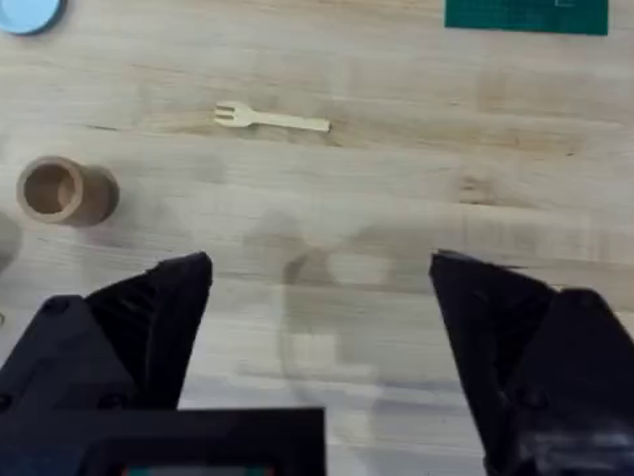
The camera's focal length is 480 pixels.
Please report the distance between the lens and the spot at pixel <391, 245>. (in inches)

18.6

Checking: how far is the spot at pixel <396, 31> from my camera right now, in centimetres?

48.2

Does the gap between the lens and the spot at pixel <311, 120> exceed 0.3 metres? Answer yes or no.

Yes

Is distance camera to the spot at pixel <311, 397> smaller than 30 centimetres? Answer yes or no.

No

